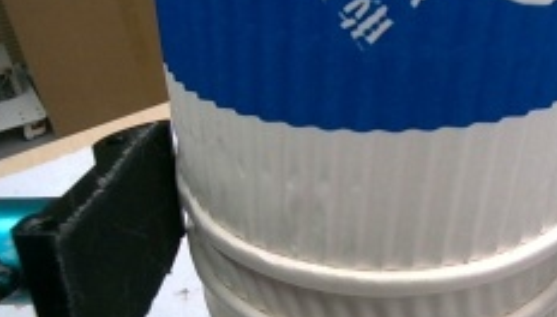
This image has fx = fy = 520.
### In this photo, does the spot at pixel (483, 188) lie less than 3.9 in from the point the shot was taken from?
Yes

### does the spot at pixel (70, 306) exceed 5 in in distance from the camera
No

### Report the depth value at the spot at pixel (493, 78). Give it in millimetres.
54 mm

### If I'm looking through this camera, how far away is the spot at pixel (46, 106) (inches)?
79.7 in

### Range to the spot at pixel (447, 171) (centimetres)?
5.8 cm

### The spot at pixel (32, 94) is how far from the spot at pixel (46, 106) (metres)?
0.275 m

